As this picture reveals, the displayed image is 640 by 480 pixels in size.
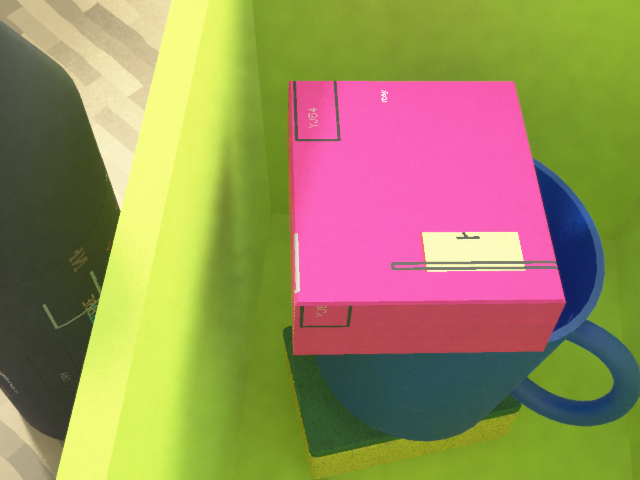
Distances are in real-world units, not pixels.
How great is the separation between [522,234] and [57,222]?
0.14m

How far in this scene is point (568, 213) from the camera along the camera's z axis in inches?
13.90

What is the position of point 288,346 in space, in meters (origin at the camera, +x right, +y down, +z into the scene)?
(-0.014, 0.047, 0.415)

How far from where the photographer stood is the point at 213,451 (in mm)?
357

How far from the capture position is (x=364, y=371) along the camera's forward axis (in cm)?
35.5

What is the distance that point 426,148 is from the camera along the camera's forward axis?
302 millimetres

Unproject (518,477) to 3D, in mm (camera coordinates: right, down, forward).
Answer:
(89, 107, 423)

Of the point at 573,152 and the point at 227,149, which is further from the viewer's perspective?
the point at 573,152

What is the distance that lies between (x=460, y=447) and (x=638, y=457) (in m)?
0.08

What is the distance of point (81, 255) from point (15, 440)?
15.8cm

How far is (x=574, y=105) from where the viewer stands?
399 mm

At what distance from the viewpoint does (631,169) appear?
17.05 inches

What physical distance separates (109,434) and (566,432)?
28.0 cm

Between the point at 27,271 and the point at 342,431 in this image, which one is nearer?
the point at 27,271

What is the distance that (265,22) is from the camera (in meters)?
0.37

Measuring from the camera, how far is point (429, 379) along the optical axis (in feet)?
1.10

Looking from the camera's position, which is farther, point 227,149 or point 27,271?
point 227,149

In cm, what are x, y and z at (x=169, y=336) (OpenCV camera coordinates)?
(-4.1, 2.6, 25.8)

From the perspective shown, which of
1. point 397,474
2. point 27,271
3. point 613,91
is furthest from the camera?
point 397,474

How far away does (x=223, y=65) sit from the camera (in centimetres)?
31.0

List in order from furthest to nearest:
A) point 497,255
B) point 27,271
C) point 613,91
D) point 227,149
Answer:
point 613,91
point 227,149
point 27,271
point 497,255

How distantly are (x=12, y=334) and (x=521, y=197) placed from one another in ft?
0.60

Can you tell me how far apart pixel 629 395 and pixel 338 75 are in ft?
0.57
